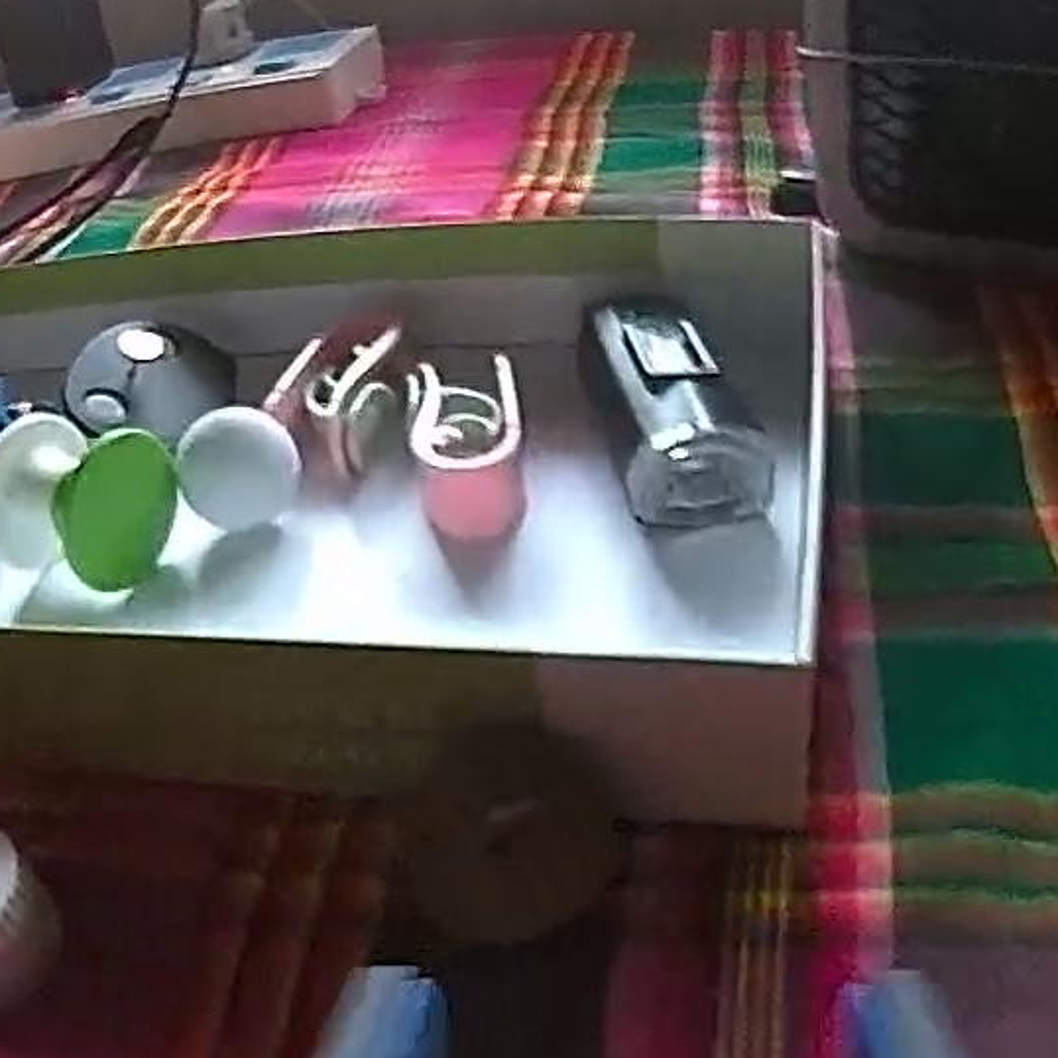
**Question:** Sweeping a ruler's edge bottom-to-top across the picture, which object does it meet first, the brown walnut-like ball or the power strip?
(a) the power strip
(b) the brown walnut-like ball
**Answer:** (b)

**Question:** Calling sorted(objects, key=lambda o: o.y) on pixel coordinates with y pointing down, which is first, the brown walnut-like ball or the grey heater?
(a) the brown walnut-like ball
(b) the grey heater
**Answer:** (b)

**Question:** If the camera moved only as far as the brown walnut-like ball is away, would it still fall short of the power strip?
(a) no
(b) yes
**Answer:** (b)

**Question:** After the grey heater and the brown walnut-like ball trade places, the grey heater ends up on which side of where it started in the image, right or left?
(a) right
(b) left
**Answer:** (b)

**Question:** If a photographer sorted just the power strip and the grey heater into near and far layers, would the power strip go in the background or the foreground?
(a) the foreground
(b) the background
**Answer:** (b)

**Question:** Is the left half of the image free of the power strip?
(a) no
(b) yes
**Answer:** (a)

